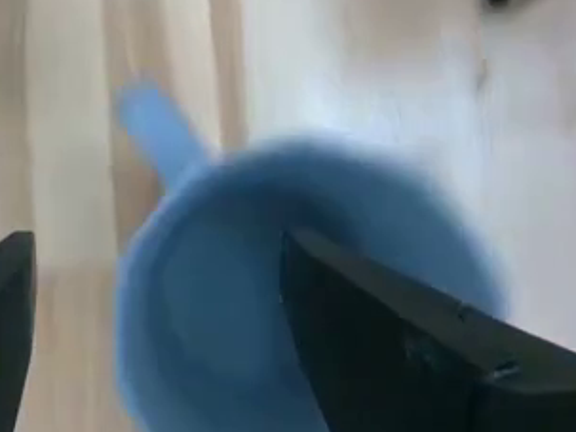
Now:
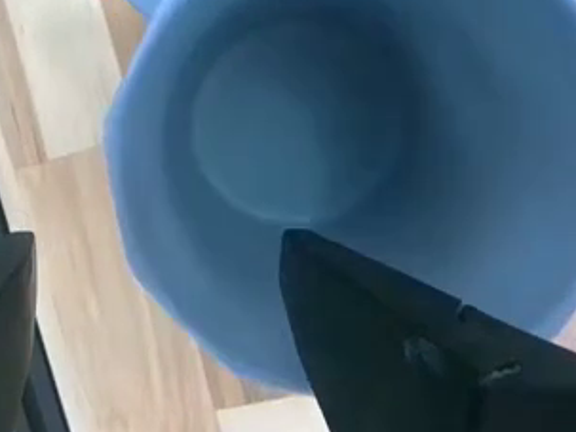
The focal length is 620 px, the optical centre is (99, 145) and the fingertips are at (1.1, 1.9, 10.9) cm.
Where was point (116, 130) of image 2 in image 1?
[126, 275]
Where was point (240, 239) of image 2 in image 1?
[192, 381]
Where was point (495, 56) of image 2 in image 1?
[412, 265]
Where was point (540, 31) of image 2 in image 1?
[446, 254]
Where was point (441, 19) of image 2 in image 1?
[379, 230]
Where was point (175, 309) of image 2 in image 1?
[148, 427]
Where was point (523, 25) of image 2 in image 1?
[435, 247]
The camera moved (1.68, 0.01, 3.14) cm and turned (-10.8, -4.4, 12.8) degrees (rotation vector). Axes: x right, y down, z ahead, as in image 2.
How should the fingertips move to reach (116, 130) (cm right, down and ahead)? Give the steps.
In image 1: (126, 275)
Lens distortion: small
Corrected for the turn = (126, 275) rotated by (10.8, 4.4, -12.8) degrees = (188, 143)
Shift in x = 188 - 116 = 72 px
Pixels from centre = 188 - 99 = 89 px
Depth = (focal length * move right - pixels from centre * move ahead) / shift = (620 * 1.68 - 89 * 3.14) / 72 = (1041.6 - 279.46) / 72 = 762.14 / 72 = 10.6 cm
Right of the camera = (x - centre x) * depth / focal length = (116 - 99) * 10.6 / 620 = 0.3 cm
Down from the camera = (y - centre y) * depth / focal length = (130 - 145) * 10.6 / 620 = -0.3 cm
Offset = (right, down, depth) - fingertips = (0.3, -0.3, 10.6) - (1.1, 1.9, 10.9) = (-0.8, -2.2, -0.3) cm
Between the fingers? no
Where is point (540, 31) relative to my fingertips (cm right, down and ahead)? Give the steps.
In image 1: (446, 254)
Lens distortion: small
Corrected for the turn = (446, 254) rotated by (10.8, 4.4, -12.8) degrees = (513, 51)
Shift in x = 513 - 540 = -27 px
Pixels from centre = 513 - 99 = 414 px
Depth = (focal length * move right - pixels from centre * move ahead) / shift = (620 * 1.68 - 414 * 3.14) / (-27) = (1041.6 - 1299.96) / (-27) = -258.36 / (-27) = 9.6 cm
Right of the camera = (x - centre x) * depth / focal length = (540 - 99) * 9.6 / 620 = 6.8 cm
Down from the camera = (y - centre y) * depth / focal length = (31 - 145) * 9.6 / 620 = -1.8 cm
Offset = (right, down, depth) - fingertips = (6.8, -1.8, 9.6) - (1.1, 1.9, 10.9) = (5.7, -3.7, -1.3) cm
Between the fingers? no
